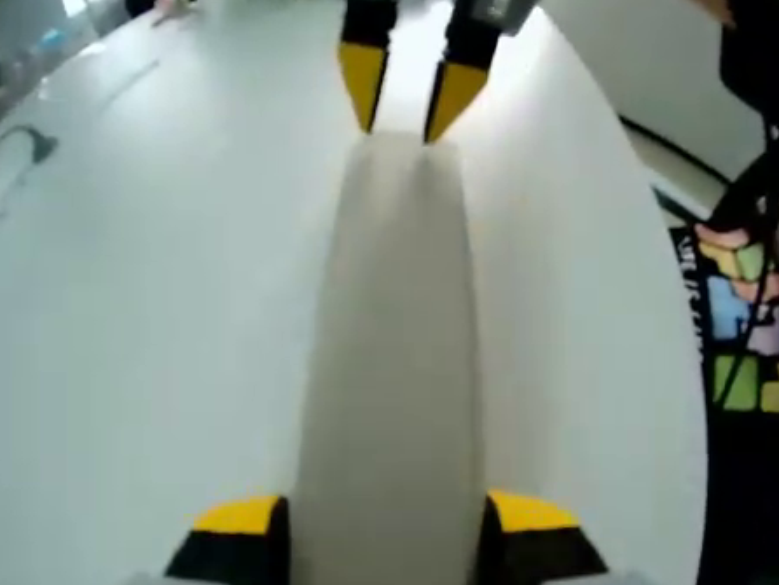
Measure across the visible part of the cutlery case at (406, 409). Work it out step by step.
True size ≈ 5.5 cm
Opposite edges: (306, 399), (481, 417)
Apparent size = √((481 - 306)² + (417 - 399)²) = 176 px
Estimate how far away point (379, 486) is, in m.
0.097
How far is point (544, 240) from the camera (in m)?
0.183
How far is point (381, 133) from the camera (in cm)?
18.3
